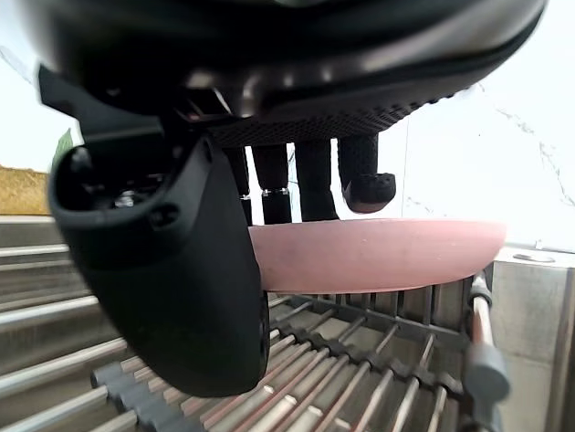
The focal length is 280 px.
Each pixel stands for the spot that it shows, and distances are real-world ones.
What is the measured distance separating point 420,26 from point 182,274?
0.060m

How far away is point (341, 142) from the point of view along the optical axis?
107 mm

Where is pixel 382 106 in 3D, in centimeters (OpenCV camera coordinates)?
(2.2, -2.5, 6.3)

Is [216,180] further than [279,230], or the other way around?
[279,230]

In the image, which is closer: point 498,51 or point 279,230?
point 498,51

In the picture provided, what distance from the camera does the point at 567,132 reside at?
302 millimetres

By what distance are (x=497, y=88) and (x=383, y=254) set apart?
0.380 metres

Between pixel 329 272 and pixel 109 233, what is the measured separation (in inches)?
2.61

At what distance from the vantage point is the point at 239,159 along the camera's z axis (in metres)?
0.102

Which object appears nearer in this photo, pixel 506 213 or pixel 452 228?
pixel 452 228

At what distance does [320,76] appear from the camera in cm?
5.4

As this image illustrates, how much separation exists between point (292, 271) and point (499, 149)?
370 mm

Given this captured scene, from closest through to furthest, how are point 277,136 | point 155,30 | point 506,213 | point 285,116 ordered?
point 155,30, point 285,116, point 277,136, point 506,213

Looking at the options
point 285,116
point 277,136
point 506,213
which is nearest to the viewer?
point 285,116

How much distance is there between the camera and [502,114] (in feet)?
1.102

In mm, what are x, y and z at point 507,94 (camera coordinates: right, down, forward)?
(271, -150, 334)

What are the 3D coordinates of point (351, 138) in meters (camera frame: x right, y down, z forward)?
(0.024, -0.029, 0.102)

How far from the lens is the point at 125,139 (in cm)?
5.3

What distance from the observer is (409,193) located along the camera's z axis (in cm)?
39.1

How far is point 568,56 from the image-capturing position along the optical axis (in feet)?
0.988

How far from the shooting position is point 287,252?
95 mm

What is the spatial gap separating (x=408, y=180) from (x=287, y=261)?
35.1 cm

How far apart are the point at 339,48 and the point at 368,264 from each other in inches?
2.59
